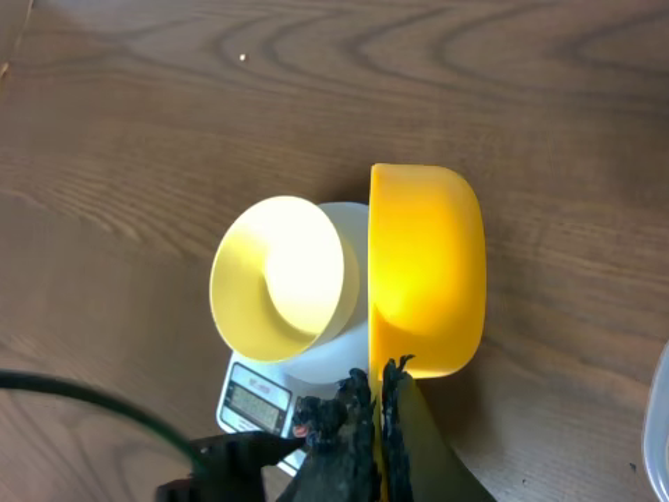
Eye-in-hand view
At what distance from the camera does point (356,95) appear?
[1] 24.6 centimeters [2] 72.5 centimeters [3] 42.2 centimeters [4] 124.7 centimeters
3
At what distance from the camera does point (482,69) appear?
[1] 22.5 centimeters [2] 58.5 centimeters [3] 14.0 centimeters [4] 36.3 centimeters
4
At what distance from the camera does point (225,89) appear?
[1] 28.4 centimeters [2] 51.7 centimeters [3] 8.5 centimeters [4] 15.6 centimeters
2
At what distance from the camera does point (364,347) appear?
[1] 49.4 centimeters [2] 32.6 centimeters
2
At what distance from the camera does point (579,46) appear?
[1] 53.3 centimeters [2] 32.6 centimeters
2
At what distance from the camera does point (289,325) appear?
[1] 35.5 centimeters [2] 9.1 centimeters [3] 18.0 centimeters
1
